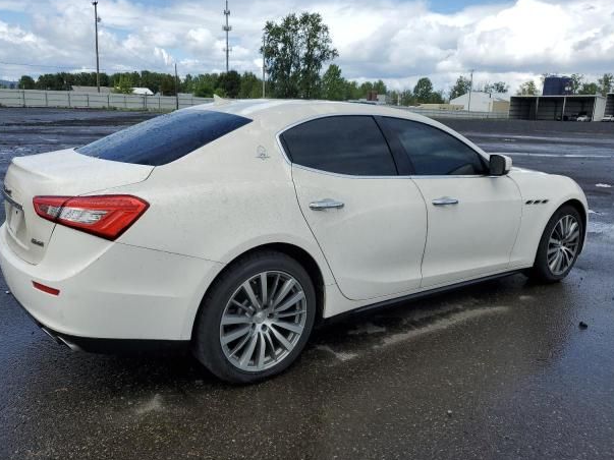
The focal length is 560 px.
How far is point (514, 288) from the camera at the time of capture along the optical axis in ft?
16.7

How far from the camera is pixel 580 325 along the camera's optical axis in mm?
4246

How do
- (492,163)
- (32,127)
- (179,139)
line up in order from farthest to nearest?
1. (32,127)
2. (492,163)
3. (179,139)

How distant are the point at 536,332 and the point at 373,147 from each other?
1.82 m

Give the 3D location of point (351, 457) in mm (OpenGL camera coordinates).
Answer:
(207, -1055, -2594)

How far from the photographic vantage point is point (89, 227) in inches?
104

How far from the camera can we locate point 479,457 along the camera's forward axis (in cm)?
263

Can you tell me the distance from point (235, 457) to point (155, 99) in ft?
223

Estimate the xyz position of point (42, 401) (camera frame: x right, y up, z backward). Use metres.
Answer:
(-1.42, -0.92, -2.97)

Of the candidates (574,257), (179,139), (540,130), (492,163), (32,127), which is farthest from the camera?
(540,130)

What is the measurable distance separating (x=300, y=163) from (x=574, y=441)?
2.07 metres

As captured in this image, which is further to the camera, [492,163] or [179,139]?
[492,163]

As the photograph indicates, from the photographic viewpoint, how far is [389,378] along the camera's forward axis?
3.36 meters

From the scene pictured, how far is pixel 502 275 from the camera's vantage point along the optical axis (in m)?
4.64

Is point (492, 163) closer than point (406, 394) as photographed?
No

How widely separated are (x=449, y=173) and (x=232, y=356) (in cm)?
212

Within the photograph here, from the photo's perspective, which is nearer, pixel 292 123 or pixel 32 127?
pixel 292 123

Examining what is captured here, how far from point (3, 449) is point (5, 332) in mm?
1405

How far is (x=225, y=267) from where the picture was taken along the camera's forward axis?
9.74 feet

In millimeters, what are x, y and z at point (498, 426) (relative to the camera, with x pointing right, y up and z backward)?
(981, -1010, -2877)

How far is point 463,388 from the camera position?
3263 mm

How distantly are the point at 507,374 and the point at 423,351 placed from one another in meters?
0.54

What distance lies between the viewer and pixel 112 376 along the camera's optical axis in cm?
326
